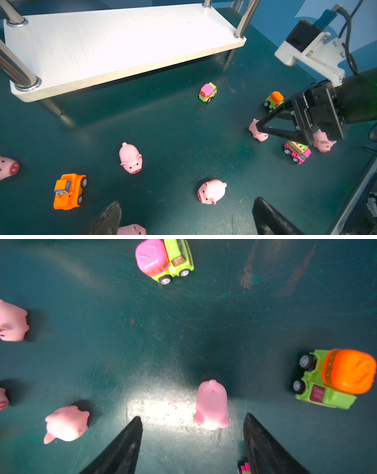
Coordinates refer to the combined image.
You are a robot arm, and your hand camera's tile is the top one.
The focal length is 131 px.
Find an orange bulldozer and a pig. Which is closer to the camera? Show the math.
Orange bulldozer: pixel (68, 191), depth ≈ 17.8 cm
Pig: pixel (212, 191), depth ≈ 21.3 cm
Depths: 17.8 < 21.3
Answer: orange bulldozer
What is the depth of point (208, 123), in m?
0.30
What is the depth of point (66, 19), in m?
0.27
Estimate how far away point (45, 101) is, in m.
0.22
